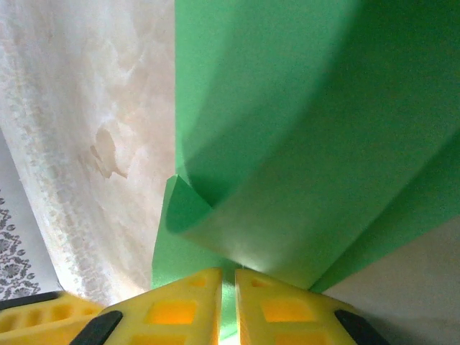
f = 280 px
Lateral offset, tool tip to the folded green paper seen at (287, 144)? Right: 1.2 centimeters
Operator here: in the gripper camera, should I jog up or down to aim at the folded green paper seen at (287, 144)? Up
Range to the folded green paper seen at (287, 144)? Approx. 6.2 centimeters
